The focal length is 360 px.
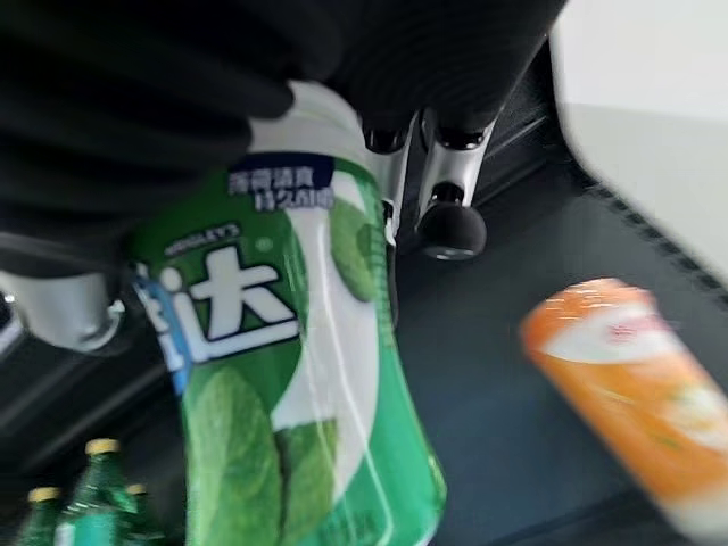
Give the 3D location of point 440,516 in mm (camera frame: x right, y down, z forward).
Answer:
(96, 232, 368)

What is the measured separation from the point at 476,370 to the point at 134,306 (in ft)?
1.263

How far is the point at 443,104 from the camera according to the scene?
8.0 cm

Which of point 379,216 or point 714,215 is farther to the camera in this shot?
point 714,215

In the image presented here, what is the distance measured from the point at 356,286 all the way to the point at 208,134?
35mm

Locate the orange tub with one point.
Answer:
(636, 377)

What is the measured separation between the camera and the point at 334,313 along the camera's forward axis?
0.065 m

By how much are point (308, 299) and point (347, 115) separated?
0.038 meters

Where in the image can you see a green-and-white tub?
(303, 377)

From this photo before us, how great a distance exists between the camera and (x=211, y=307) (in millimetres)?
63

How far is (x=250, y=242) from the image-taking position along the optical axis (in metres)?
0.063

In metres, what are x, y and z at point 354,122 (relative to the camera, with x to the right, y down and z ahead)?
(0.002, -0.034, 0.074)

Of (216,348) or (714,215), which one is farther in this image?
(714,215)

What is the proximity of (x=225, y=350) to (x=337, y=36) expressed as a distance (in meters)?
0.053

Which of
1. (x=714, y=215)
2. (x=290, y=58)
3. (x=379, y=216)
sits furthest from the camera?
(x=714, y=215)

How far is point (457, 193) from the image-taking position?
0.407ft

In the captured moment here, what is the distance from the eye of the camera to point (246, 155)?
6.3 centimetres

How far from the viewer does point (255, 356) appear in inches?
2.42

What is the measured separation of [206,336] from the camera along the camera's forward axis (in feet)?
0.206
